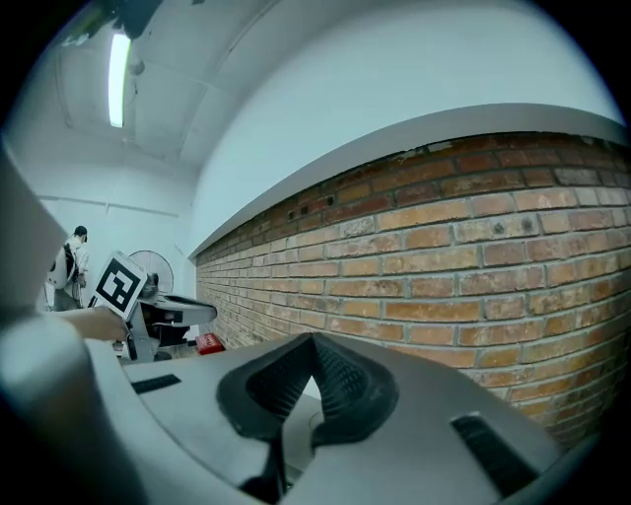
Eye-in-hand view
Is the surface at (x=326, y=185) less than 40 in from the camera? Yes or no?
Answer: yes
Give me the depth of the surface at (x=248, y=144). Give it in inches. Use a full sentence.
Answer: The estimated depth of the surface at (x=248, y=144) from the camera is 26.8 in.
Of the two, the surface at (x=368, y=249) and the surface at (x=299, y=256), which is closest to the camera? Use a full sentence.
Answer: For the surface at (x=368, y=249) versus the surface at (x=299, y=256), closer to the camera is the surface at (x=368, y=249).
